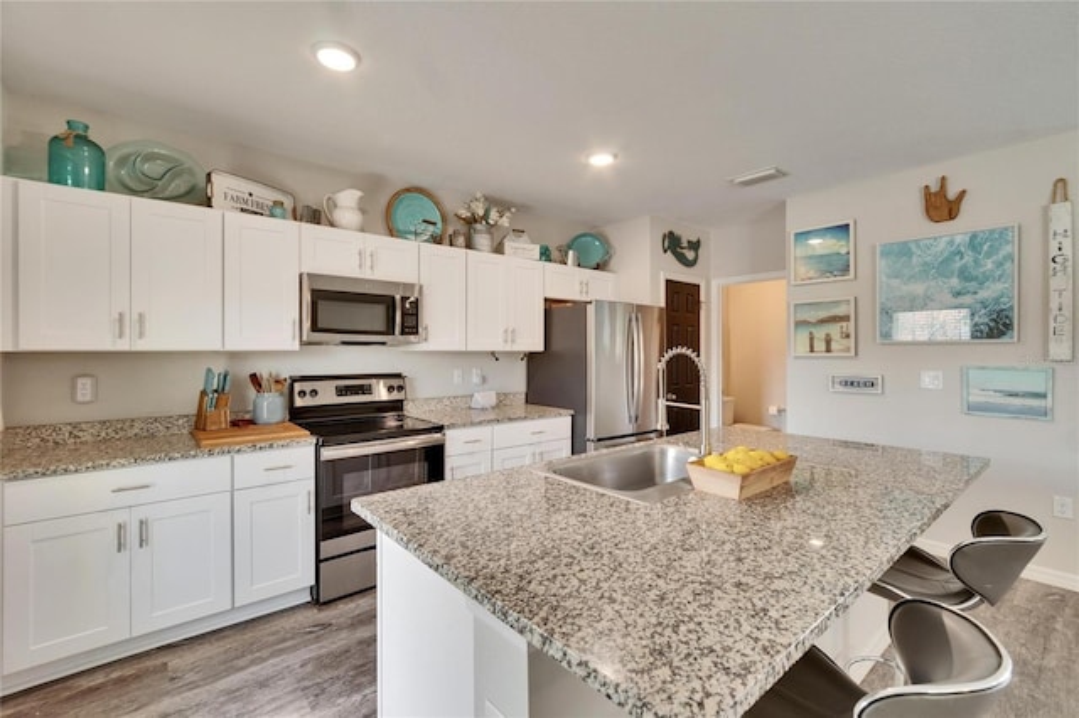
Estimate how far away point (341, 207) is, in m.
2.877
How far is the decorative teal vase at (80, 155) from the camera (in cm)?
210.2
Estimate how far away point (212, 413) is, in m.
2.488
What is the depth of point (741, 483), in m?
1.425
